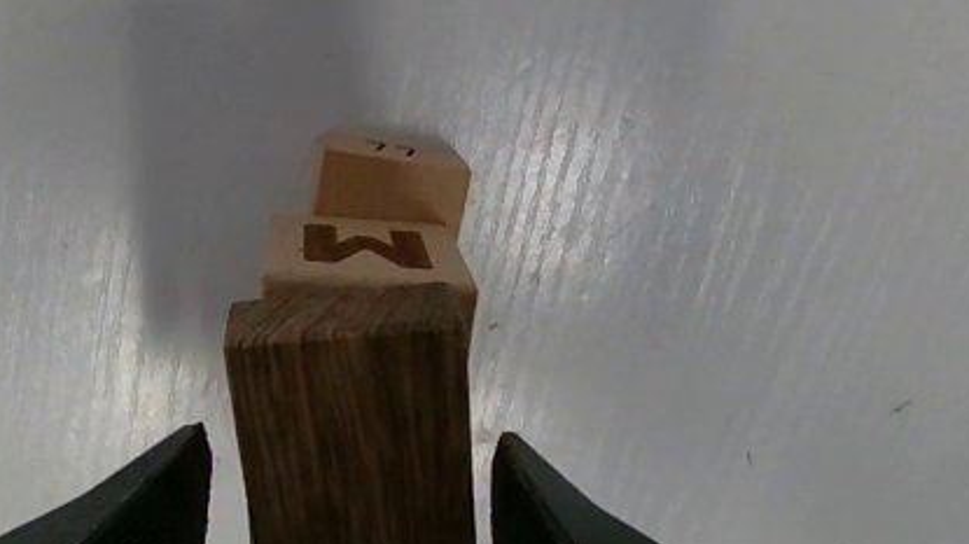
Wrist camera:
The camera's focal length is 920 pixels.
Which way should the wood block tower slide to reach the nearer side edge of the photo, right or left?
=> left
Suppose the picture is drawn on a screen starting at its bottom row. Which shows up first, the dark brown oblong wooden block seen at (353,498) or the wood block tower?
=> the dark brown oblong wooden block
